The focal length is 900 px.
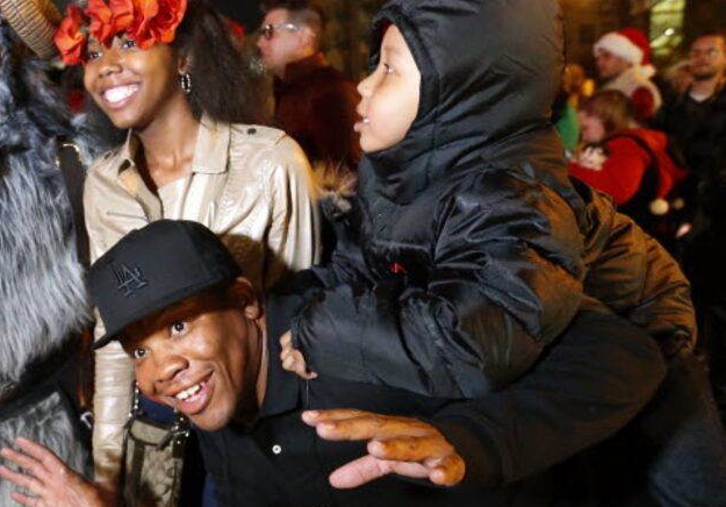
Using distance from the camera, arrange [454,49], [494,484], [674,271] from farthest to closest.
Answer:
[674,271] > [454,49] > [494,484]

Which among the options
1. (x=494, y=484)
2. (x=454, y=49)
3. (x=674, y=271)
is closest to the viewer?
(x=494, y=484)

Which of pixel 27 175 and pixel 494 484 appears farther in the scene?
pixel 27 175

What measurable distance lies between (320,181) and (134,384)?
0.89 meters

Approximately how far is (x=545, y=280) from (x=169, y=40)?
118 centimetres

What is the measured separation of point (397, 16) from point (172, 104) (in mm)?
747

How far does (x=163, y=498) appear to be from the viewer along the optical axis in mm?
1988

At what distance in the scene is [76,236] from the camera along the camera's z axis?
2.06 m

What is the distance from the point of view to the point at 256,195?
6.99 ft

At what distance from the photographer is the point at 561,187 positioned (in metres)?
1.61

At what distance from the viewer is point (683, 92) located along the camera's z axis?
6401 mm

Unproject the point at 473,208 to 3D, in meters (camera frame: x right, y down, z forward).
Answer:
(0.17, -0.07, 1.52)

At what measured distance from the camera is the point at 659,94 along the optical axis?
7.34 meters

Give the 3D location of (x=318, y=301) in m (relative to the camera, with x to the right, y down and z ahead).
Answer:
(-0.08, 0.08, 1.52)

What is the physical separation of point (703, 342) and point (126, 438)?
4.20 metres

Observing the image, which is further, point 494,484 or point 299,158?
point 299,158

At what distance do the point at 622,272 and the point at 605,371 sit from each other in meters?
0.36

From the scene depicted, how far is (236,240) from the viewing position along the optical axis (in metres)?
2.12

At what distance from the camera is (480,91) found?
5.30 feet

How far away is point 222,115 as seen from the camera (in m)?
2.28

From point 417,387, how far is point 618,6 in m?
53.6

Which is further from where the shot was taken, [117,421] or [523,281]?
[117,421]

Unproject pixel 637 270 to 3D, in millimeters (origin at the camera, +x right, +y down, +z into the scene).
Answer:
(512, 40, 1844)
